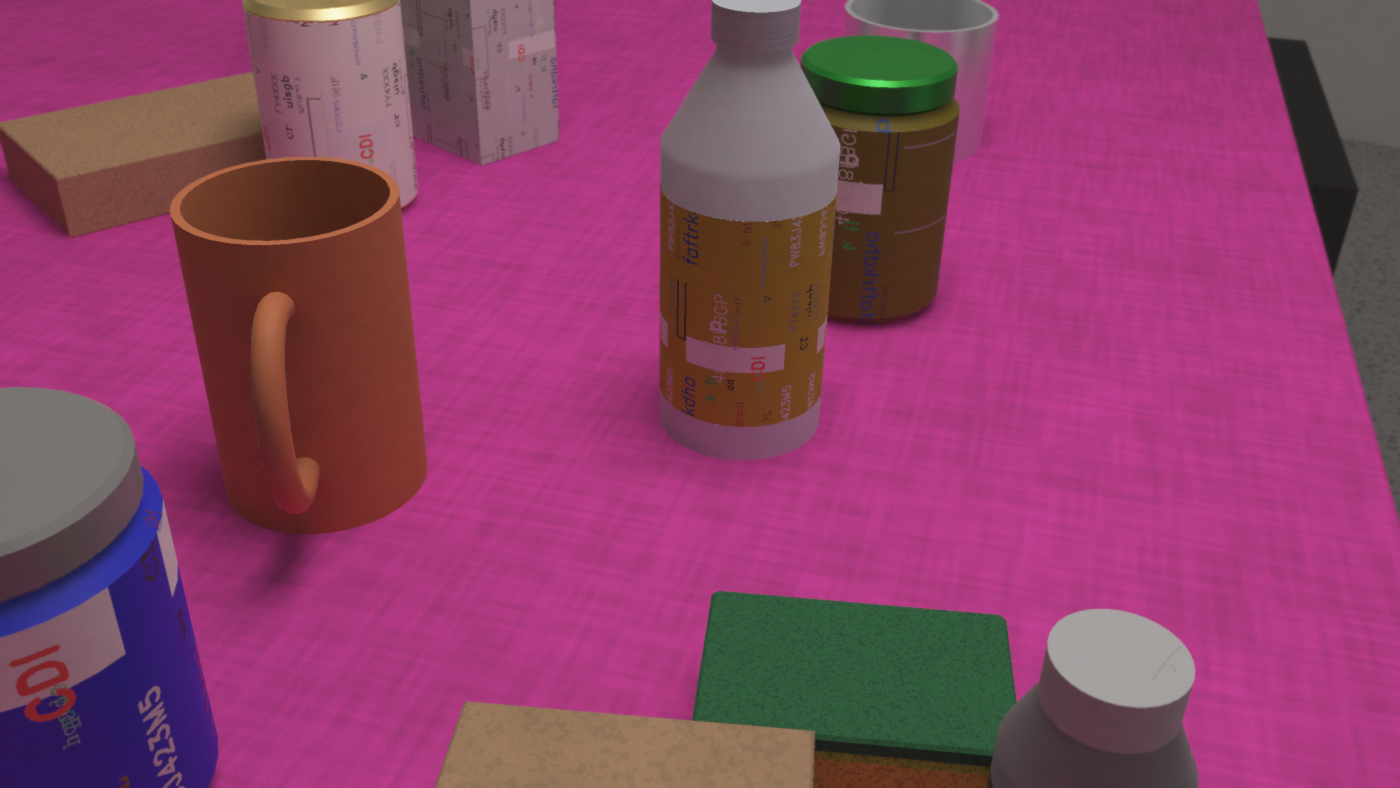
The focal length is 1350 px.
Say the depth of the can at (334,83). No need to be exact.
Answer: 642 mm
What's the distance from my viewpoint to the jar at (886,169)? No need to be exact.
Answer: 562 mm
Compute the depth of the bottle at (746,243) in camera coordinates. No need to be exact.
Answer: 465 mm
